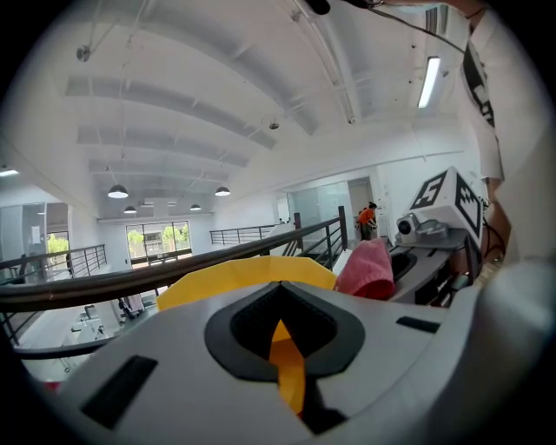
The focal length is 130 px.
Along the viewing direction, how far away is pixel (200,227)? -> 6.24 m
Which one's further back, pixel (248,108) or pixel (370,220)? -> pixel (370,220)
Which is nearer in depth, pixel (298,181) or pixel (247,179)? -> pixel (298,181)
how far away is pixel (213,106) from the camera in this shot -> 2.15 m
